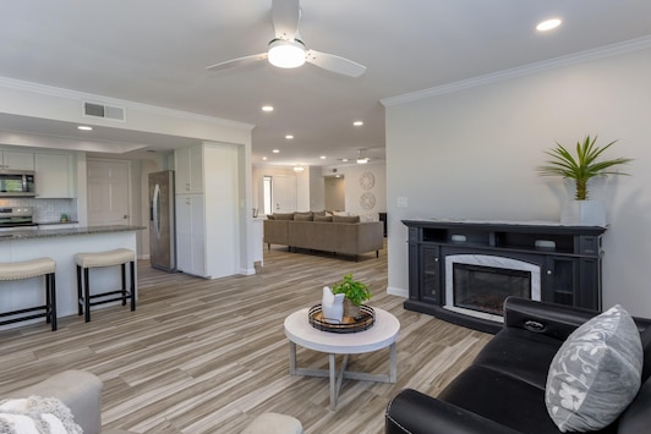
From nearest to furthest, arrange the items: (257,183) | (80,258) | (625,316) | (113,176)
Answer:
(625,316), (80,258), (113,176), (257,183)

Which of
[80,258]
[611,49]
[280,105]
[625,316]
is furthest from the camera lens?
[280,105]

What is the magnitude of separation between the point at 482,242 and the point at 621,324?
7.55ft

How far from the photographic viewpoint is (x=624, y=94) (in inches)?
118

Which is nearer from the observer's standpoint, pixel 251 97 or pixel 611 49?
pixel 611 49

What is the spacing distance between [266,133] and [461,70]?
3778 mm

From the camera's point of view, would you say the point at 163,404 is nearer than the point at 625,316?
No

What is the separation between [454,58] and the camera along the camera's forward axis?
10.2 ft

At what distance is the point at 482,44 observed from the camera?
2843 millimetres

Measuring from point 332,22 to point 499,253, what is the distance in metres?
2.50

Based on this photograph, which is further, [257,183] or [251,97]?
[257,183]

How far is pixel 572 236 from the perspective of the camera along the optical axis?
3101 mm

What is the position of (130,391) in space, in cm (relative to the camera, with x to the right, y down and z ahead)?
(-132, 117, 231)

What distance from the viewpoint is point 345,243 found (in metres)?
6.81

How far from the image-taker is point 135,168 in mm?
7076

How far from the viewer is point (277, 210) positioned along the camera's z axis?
12.0 m

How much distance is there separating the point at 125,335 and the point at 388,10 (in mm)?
3569

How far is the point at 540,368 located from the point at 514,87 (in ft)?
9.43

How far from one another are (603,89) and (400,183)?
2.10 m

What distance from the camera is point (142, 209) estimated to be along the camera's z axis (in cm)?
720

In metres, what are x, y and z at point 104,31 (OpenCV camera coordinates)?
(-1.62, -1.37, 2.39)

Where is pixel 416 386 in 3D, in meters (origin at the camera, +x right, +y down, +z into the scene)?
(0.61, 1.13, 2.37)

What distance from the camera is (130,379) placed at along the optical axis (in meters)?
2.46
